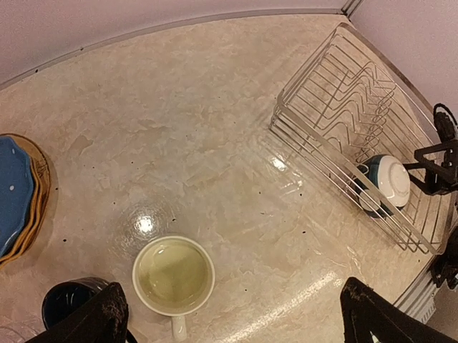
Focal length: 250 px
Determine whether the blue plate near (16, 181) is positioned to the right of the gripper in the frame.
no
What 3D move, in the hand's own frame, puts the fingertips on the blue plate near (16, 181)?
11.2in to the left, 1.4in down, 6.4in forward
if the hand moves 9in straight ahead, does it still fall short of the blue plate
no
